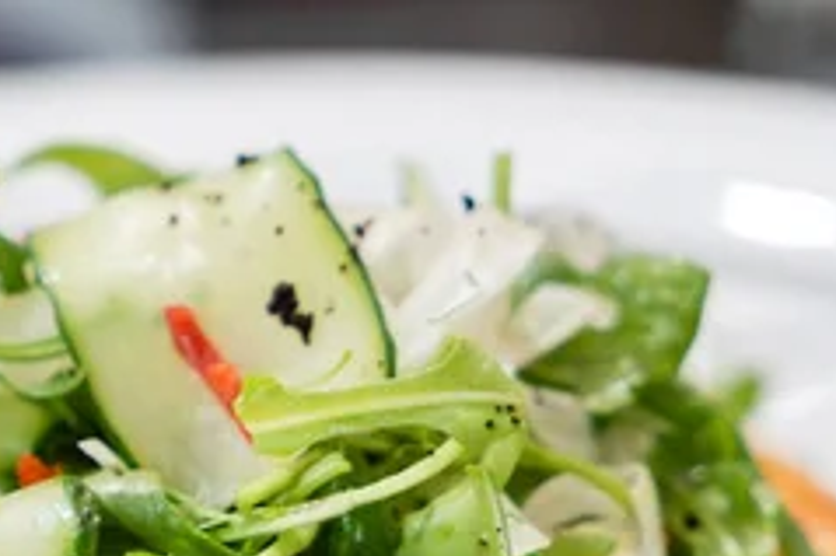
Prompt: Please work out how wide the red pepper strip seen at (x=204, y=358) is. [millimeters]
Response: 4 mm or so.

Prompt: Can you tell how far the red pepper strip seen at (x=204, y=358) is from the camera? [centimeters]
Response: Approximately 41.8 cm.

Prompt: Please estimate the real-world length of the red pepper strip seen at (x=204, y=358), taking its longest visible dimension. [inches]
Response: Approximately 0.7 in.

